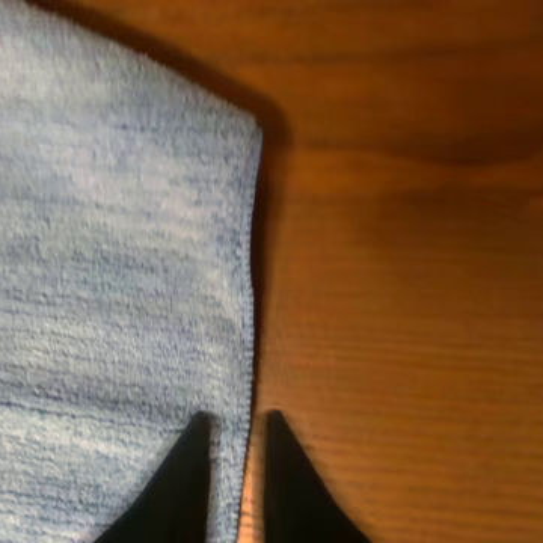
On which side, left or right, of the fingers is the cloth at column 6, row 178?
left
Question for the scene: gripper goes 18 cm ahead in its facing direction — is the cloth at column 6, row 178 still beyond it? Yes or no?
no
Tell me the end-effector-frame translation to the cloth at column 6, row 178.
8.9 cm left, 2.5 cm up, 11.4 cm forward
